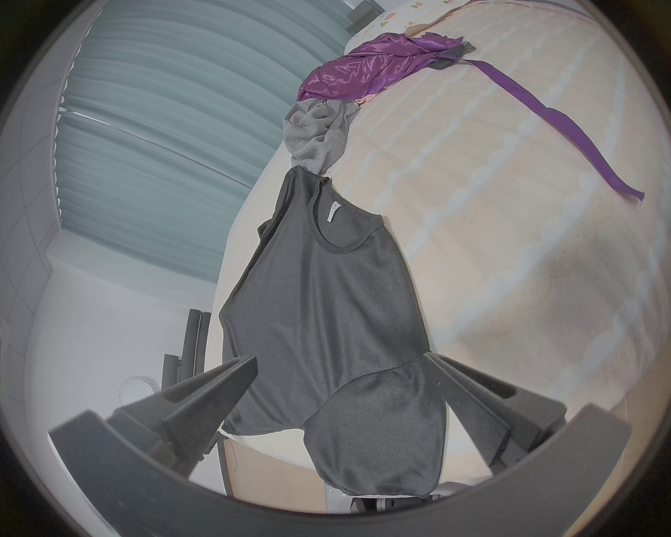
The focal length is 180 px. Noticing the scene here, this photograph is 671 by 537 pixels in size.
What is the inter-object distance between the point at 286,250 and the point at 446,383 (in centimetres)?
33.0

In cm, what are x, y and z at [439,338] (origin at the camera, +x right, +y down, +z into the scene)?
(7.8, 5.2, 11.9)

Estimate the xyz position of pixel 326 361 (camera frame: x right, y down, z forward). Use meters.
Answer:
(-0.010, 0.101, 0.184)

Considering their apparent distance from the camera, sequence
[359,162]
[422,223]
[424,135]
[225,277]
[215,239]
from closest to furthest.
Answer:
[422,223]
[424,135]
[359,162]
[225,277]
[215,239]

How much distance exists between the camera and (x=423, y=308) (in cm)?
13.6

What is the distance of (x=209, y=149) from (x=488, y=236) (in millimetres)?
1827

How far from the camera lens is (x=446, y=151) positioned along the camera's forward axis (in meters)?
0.153

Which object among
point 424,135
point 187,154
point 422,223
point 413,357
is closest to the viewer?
point 413,357

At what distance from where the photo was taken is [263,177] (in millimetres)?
961

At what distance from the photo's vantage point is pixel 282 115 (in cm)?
111.7

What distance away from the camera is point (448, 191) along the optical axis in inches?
5.65

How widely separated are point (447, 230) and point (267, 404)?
0.352 m

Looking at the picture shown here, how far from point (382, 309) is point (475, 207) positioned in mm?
120

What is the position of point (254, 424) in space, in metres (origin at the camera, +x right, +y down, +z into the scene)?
(-0.153, 0.297, 0.261)

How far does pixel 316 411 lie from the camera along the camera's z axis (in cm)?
17.1

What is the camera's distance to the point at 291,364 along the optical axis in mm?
231

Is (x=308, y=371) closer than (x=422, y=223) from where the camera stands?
No

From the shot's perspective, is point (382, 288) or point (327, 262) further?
point (327, 262)

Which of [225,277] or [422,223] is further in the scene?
[225,277]

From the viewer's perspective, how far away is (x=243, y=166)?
4.449 feet

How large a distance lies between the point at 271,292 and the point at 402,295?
268mm

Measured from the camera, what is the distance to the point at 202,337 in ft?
5.908

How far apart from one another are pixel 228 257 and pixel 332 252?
3.181 feet
